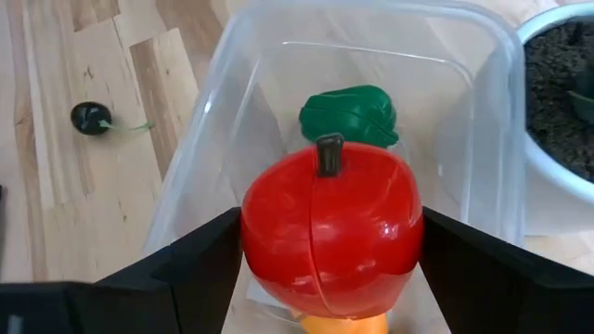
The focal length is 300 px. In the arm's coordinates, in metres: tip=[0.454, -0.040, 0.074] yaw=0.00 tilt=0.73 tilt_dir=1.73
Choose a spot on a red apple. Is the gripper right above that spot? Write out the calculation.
Red apple: at (327, 227)
Where the gripper would land: (332, 218)
Error right in the image ≈ 0.000 m
Error up in the image ≈ -0.009 m
Image right, in the arm's axes = (cos(yaw), sin(yaw)) = (cos(0.00), sin(0.00)) = (1.000, 0.000)
Image up, in the arm's axes = (-sin(yaw), cos(yaw)) = (0.000, 1.000)
Move = error right × image right + error up × image up = 0.000 × (1.000, 0.000) + (-0.009) × (0.000, 1.000) = (0.000, -0.009) m
Target = tip + move = (0.454, -0.040) + (0.000, -0.009) = (0.454, -0.049) m
Length of the move = √(0.000² + (-0.009)²) = 0.009 m
Lined up (within 0.02 m)? 0.009 < 0.02, so yes
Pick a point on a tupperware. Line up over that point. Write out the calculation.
Tupperware: at (232, 83)
Where the gripper would land: (332, 218)
Error right in the image ≈ -0.074 m
Error up in the image ≈ 0.116 m
Image right, in the arm's axes = (cos(yaw), sin(yaw)) = (cos(0.00), sin(0.00)) = (1.000, 0.000)
Image up, in the arm's axes = (-sin(yaw), cos(yaw)) = (0.000, 1.000)
Move = error right × image right + error up × image up = -0.074 × (1.000, 0.000) + 0.116 × (0.000, 1.000) = (-0.074, 0.116) m
Target = tip + move = (0.454, -0.040) + (-0.074, 0.116) = (0.380, 0.076) m
Length of the move = √((-0.074)² + 0.116²) = 0.138 m
Lined up already (within 0.02 m)? 0.138 ≥ 0.02, so no
